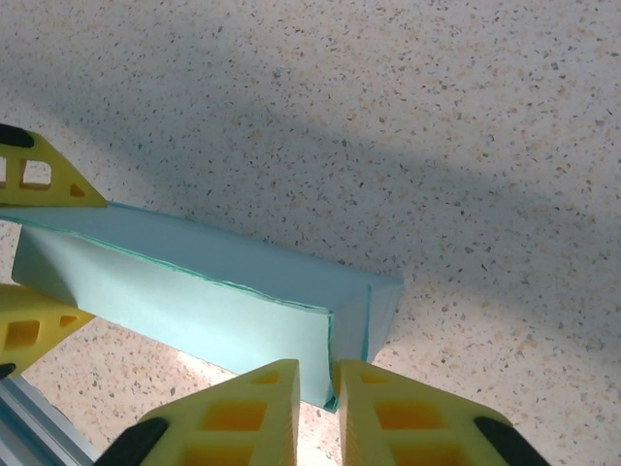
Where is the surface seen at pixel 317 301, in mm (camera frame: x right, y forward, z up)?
(2, 114, -19)

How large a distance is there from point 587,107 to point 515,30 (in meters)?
0.061

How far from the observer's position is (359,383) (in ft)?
0.250

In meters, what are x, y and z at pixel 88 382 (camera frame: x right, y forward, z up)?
(-0.155, 0.262, -0.101)

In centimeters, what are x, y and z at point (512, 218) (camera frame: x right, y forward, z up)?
(10.8, 20.3, 1.0)

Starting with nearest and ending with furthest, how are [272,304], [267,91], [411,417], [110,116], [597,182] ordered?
[411,417]
[272,304]
[597,182]
[267,91]
[110,116]

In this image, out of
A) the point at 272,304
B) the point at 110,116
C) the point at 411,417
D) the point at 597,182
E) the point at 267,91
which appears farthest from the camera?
the point at 110,116

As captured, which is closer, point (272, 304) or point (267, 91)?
point (272, 304)

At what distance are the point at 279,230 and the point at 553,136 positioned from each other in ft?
0.537

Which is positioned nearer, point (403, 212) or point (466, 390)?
point (466, 390)

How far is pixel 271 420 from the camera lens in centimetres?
6.3

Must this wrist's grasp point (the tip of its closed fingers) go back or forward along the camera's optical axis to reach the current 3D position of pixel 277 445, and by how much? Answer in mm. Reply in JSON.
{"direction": "back", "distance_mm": 35}

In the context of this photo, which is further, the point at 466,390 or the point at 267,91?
the point at 267,91

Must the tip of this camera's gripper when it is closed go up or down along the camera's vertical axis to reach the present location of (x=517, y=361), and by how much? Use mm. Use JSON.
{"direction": "down", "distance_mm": 29}

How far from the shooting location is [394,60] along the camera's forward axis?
237 mm

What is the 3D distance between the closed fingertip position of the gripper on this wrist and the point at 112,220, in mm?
108

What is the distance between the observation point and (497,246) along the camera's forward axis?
0.203 metres

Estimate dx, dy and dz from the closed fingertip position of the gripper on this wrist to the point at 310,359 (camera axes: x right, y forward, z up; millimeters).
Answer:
(-2, 23, -3)

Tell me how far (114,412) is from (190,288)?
18.6 centimetres

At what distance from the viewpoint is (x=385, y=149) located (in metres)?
0.229

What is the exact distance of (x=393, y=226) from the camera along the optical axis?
8.69 inches

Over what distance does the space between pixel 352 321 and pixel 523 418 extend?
0.127m

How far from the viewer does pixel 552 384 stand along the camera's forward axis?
0.611 feet

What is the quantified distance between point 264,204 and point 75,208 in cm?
11.4

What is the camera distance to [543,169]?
7.99 inches

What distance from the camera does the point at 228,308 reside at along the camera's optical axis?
12.2cm

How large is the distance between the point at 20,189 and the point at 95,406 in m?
0.188
